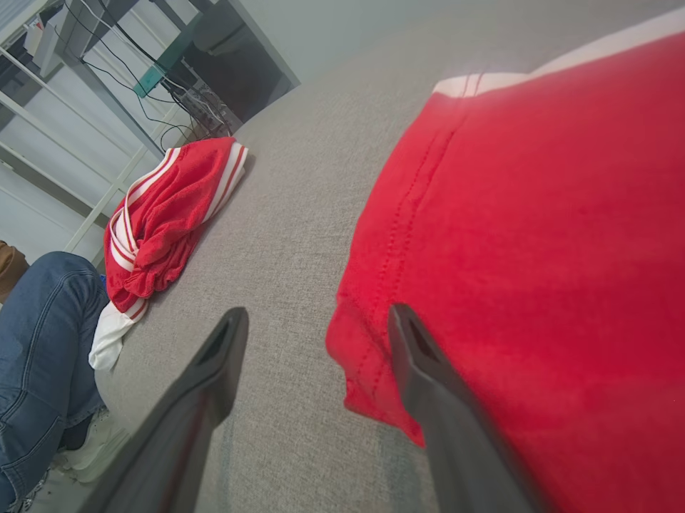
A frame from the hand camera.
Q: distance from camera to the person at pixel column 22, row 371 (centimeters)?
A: It's roughly 59.2 cm from the lens.
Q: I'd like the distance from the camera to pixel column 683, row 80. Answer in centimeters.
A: Approximately 9.1 cm.
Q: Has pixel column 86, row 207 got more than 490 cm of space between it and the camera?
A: No
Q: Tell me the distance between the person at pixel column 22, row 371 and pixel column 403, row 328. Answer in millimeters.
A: It's about 821 mm.
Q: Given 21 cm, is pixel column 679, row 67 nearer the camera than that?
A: Yes
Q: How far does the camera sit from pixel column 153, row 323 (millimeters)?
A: 331 mm, roughly.
